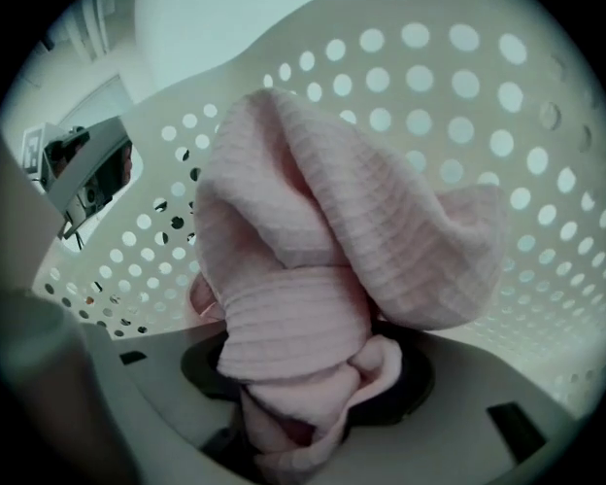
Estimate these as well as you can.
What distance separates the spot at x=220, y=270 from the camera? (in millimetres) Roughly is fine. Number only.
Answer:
79
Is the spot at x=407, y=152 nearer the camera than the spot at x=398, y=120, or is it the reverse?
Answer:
spot at x=398, y=120
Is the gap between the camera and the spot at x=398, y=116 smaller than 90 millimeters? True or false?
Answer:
false
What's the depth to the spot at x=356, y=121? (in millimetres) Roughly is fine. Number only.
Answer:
255
